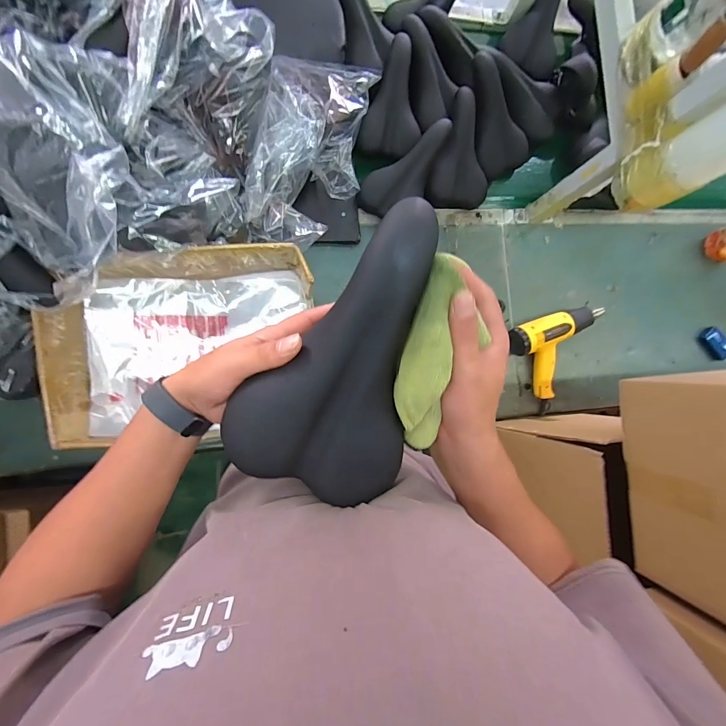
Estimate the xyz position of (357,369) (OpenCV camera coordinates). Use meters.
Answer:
(-0.004, 0.005, 0.277)

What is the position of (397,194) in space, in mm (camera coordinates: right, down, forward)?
(82, -399, 835)

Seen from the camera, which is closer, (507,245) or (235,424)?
(235,424)

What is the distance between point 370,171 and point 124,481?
79.9 centimetres

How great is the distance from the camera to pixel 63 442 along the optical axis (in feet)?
1.717

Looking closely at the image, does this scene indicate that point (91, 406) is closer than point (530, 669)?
No

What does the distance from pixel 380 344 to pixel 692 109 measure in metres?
0.691

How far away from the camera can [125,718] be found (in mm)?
164

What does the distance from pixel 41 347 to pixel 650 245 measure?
1.418 meters

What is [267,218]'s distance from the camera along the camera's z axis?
0.691 metres

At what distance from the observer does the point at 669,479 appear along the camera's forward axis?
0.511m

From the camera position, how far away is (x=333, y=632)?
18.8cm

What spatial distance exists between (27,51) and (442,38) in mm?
838

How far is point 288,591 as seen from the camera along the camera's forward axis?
20.9 cm

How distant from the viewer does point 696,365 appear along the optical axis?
1046mm

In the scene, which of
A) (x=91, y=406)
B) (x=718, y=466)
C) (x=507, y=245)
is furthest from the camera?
(x=507, y=245)

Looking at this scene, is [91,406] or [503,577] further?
[91,406]

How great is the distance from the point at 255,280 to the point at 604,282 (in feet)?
3.127

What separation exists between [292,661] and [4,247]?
62.3 cm

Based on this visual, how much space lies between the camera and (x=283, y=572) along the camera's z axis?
222mm

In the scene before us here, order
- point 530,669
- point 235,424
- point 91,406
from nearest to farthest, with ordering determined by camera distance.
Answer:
1. point 530,669
2. point 235,424
3. point 91,406

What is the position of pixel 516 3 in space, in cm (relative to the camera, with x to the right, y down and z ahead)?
(41.0, -95.6, 93.8)

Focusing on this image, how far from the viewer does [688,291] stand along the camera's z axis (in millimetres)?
1040
